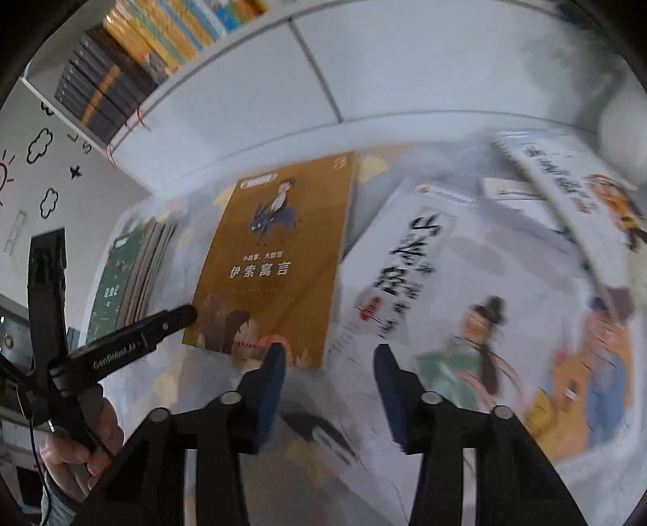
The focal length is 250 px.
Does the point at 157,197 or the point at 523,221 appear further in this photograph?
the point at 157,197

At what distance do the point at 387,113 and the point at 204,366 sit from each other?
0.360 metres

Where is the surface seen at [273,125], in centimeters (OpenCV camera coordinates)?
(-7.5, -23.0, 30.1)

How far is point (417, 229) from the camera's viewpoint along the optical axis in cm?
17.6

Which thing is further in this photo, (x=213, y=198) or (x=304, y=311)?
(x=213, y=198)

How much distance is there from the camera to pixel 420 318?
0.491 ft

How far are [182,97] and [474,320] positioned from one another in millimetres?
434

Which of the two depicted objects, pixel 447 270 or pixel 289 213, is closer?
pixel 447 270

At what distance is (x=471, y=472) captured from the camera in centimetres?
9.5

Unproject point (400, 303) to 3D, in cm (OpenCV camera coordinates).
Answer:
(4.9, 1.1, 16.0)

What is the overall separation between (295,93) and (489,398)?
0.362m

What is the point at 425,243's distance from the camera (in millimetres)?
168

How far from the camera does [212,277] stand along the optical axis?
0.811ft

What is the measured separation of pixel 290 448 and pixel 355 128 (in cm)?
35.2

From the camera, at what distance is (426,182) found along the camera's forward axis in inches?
7.87

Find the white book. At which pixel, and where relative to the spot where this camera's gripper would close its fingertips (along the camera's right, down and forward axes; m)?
[409,283], offset (0.055, -0.038, 0.033)

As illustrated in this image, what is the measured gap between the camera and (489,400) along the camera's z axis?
0.361 feet

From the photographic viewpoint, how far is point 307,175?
25.7 cm
